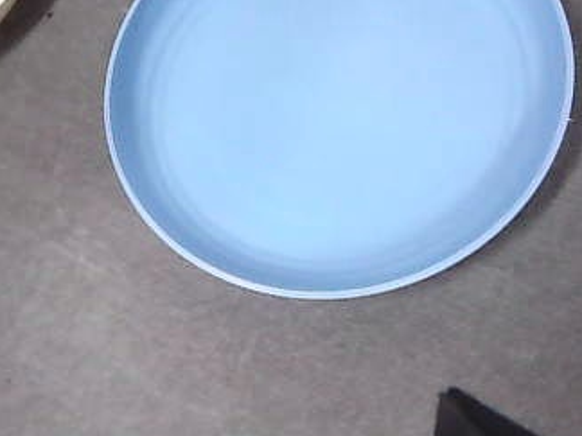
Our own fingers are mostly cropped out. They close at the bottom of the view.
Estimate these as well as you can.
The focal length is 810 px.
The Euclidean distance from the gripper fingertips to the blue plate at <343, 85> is 0.273 metres.
